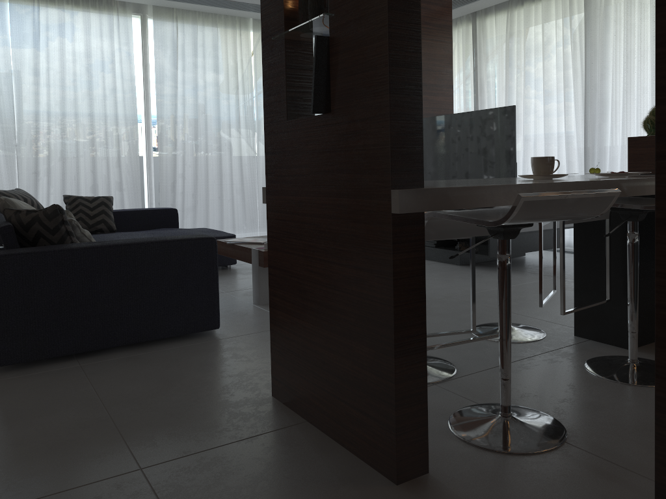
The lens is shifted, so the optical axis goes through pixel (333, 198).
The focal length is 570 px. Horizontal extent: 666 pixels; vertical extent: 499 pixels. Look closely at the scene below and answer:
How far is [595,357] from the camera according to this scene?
2424 millimetres

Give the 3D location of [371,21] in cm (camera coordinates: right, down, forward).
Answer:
(10, -46, 148)

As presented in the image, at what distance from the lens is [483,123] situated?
470cm

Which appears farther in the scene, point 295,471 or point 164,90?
point 164,90

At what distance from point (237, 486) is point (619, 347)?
184cm

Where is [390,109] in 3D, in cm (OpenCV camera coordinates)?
(14, -22, 143)

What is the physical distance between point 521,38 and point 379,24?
510cm

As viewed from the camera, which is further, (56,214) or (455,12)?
(455,12)

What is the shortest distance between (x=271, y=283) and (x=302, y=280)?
0.24 meters

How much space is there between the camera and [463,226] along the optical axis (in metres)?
1.92

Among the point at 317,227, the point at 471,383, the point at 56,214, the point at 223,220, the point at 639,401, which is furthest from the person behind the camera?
the point at 223,220

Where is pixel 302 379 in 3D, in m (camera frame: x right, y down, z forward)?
(-0.10, 0.60, 1.88)

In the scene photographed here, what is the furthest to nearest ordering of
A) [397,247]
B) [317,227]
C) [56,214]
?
1. [56,214]
2. [317,227]
3. [397,247]

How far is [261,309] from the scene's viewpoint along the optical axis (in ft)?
11.2

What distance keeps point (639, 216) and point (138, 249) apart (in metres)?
2.13

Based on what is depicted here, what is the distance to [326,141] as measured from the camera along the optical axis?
1.69 m

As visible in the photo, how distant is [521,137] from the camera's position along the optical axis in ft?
20.0

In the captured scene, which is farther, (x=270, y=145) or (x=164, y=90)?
(x=164, y=90)

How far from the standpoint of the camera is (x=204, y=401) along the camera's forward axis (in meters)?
2.05

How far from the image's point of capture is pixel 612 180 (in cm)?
189

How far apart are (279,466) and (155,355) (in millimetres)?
1199

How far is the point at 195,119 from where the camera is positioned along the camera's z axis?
614cm

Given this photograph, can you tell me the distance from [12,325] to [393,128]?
1.92 m
